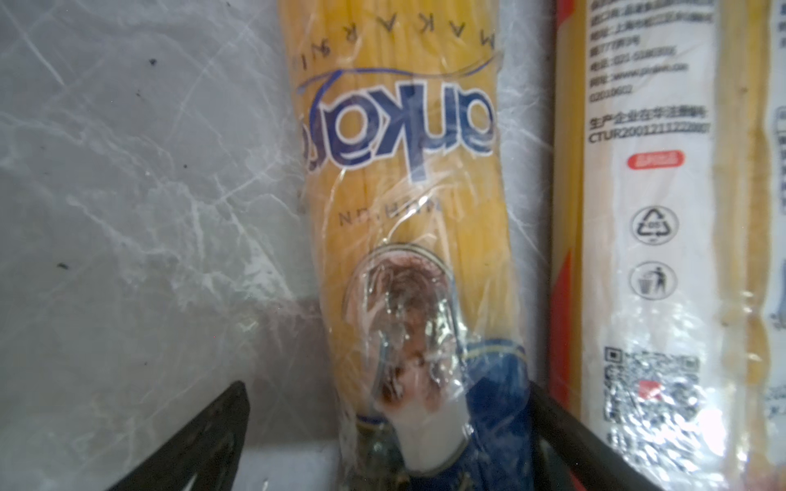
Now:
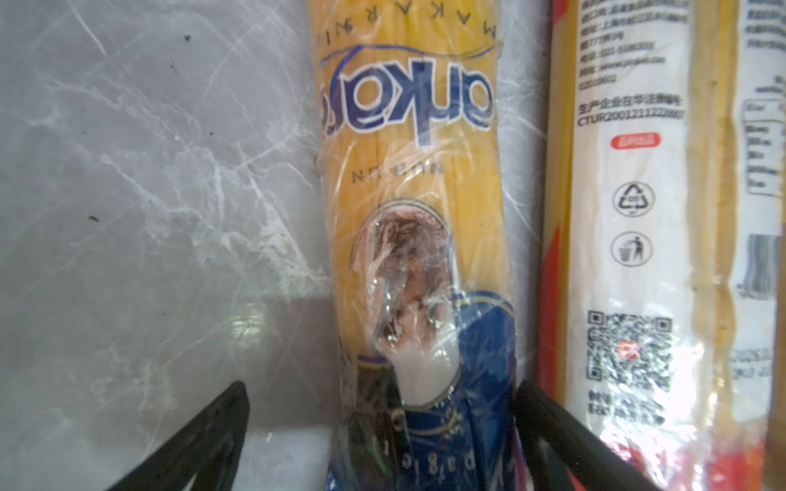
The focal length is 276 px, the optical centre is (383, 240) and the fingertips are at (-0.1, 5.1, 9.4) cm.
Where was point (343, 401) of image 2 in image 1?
[343, 456]
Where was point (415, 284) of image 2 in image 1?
[414, 338]
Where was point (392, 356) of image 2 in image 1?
[392, 417]
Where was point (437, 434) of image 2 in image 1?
out of view
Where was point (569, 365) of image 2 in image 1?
[584, 404]
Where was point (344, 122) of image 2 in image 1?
[327, 157]
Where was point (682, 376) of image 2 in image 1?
[710, 419]
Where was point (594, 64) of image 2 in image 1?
[606, 73]
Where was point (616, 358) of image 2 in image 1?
[637, 399]
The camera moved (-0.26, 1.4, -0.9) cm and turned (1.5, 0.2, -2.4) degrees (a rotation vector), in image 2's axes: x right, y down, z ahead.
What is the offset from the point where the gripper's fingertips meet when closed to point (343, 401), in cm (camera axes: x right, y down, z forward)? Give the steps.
Match in image 1: (343, 456)
Lens distortion: small
With the camera's turn undone = (343, 456) rotated by (-1.5, -0.2, 2.4) degrees = (332, 466)
Shift in y = 466 - 401 = 65 px
Pixels from centre = 466 - 240 = 226 px
Depth = (focal length * move down - pixels from centre * move ahead) / shift = (276 * 1.4 - 226 * (-0.9)) / 65 = (386.4 - (-203.4)) / 65 = 589.8 / 65 = 9.1 cm
Right of the camera: about -1.3 cm
Down from the camera: about 4.9 cm
Offset = (right, down, depth) - fingertips = (-1.3, 4.9, 9.1) - (-0.1, 5.1, 9.4) = (-1.2, -0.2, -0.3) cm
Between the fingers? yes
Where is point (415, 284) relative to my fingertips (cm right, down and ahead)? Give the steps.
Match in image 1: (414, 338)
Lens distortion: small
With the camera's turn undone = (414, 338) rotated by (-1.5, -0.2, 2.4) degrees = (409, 347)
Shift in y = 347 - 284 = 63 px
Pixels from centre = 347 - 240 = 107 px
Depth = (focal length * move down - pixels from centre * move ahead) / shift = (276 * 1.4 - 107 * (-0.9)) / 63 = (386.4 - (-96.3)) / 63 = 482.7 / 63 = 7.7 cm
Right of the camera = (x - centre x) * depth / focal length = (415 - 383) * 7.7 / 276 = 0.9 cm
Down from the camera = (y - centre y) * depth / focal length = (284 - 240) * 7.7 / 276 = 1.2 cm
Offset = (right, down, depth) - fingertips = (0.9, 1.2, 7.7) - (-0.1, 5.1, 9.4) = (1.0, -3.9, -1.7) cm
Between the fingers? no
